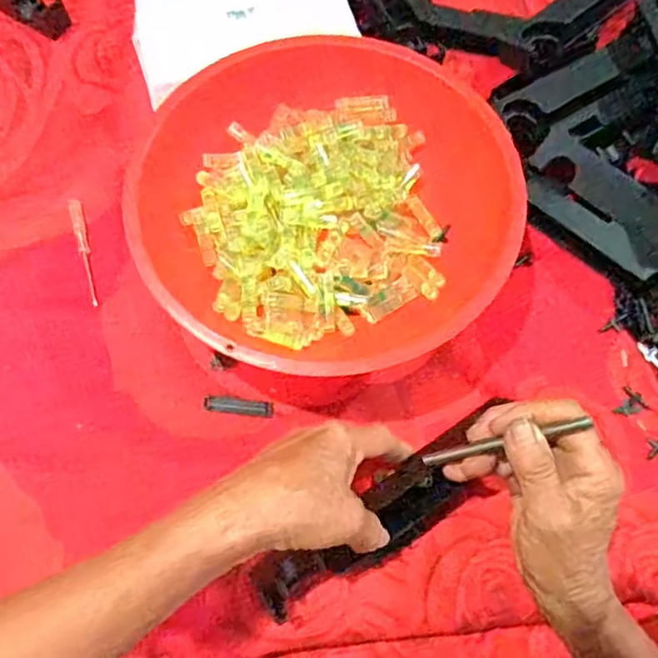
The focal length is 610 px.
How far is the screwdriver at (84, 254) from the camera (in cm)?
44.4
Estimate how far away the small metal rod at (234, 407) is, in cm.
39.9
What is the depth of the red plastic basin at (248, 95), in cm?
42.0
